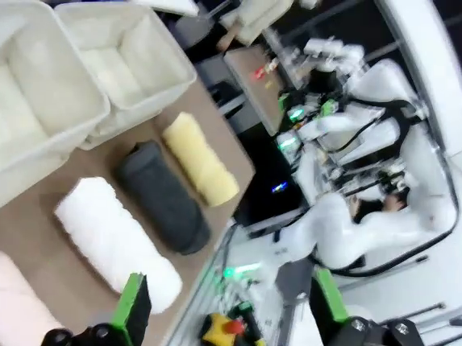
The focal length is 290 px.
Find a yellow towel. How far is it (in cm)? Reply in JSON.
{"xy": [214, 183], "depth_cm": 63.7}
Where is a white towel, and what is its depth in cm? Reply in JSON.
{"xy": [114, 243], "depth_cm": 35.7}
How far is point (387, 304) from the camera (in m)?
2.234
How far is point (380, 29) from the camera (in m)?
2.972
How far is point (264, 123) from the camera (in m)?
1.725
